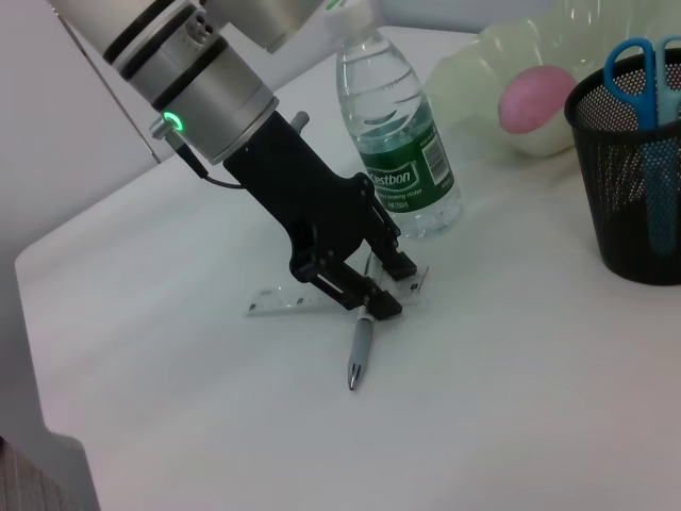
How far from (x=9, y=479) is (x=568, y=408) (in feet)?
5.958

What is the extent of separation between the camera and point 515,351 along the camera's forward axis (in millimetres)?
369

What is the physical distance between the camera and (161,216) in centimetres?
73.0

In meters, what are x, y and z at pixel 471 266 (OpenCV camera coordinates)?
(0.085, 0.007, 0.443)

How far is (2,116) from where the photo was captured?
30.20 inches

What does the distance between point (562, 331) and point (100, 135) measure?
0.667m

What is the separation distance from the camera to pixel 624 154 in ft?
1.048

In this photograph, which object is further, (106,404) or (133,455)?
(106,404)

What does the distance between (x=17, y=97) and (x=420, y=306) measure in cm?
59.5

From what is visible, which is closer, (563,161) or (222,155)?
(222,155)

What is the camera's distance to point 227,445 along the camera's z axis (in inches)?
15.88

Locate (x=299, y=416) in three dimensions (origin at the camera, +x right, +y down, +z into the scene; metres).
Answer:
(-0.030, 0.098, 0.398)

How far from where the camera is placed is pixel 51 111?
792 millimetres

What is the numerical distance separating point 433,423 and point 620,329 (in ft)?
0.372

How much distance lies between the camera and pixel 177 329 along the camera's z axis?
53.2cm

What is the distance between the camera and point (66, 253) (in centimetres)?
75.5

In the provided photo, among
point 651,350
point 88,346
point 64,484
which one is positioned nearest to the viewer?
point 651,350

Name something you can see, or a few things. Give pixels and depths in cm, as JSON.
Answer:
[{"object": "plate", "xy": [500, 53], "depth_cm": 60.7}, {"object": "bottle", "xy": [396, 138], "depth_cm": 43.9}, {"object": "peach", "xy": [537, 98], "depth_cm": 48.0}]
